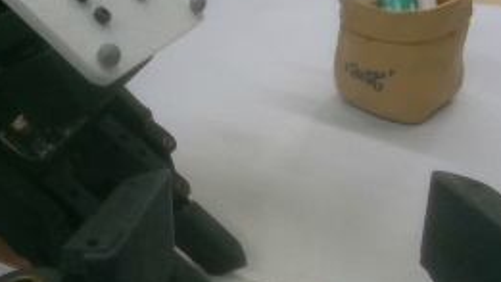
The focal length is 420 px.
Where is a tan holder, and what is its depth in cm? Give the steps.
Location: (400, 48)
Opposite edges: (337, 35), (461, 51)
Size in pixels = √((461 − 337)² + (51 − 35)²) = 125 px
Physical size ≈ 7.6 cm
Distance = focal length × physical size / size in pixels = 420 × 7.6 / 125 = 25.5 cm
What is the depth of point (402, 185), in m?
0.234
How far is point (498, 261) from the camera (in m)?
0.075
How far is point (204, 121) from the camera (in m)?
0.320
